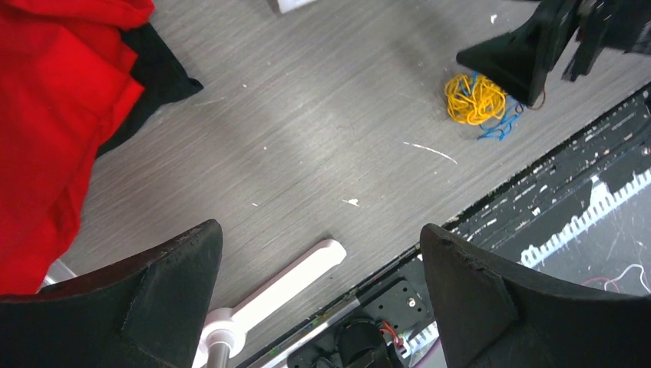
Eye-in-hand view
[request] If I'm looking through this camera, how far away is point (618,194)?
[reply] 47.5 centimeters.
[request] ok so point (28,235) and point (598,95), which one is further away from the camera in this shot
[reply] Point (598,95) lies farther out.
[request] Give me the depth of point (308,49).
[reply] About 37.4 centimeters.
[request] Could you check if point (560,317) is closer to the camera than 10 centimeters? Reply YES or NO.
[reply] YES
